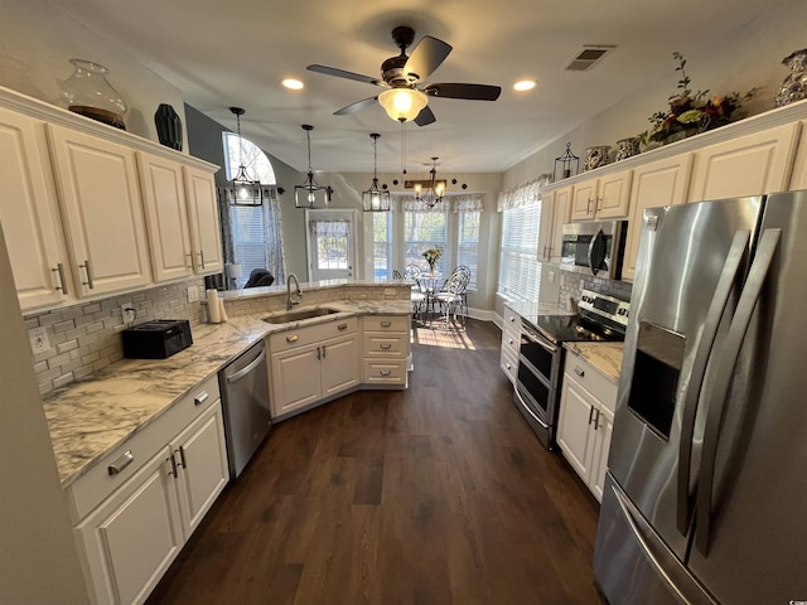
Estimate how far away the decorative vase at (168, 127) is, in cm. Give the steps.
Endpoints: (166, 103), (169, 147)
Physical size ≈ 29.0 cm
Size in pixels = √((169 - 166)² + (147 - 103)²) = 44 px
Focal length ≈ 330 px
Distance from the camera = focal length × physical size / size in pixels = 330 × 29.0 / 44 = 217.5 cm
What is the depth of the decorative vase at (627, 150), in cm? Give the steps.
Endpoints: (615, 152), (640, 152)
Physical size ≈ 17.5 cm
Size in pixels = 640 - 615 = 25 px
Distance from the camera = focal length × physical size / size in pixels = 330 × 17.5 / 25 = 231.0 cm
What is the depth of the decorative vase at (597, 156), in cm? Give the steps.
Endpoints: (584, 158), (609, 158)
Physical size ≈ 20.7 cm
Size in pixels = 609 - 584 = 25 px
Distance from the camera = focal length × physical size / size in pixels = 330 × 20.7 / 25 = 273.2 cm
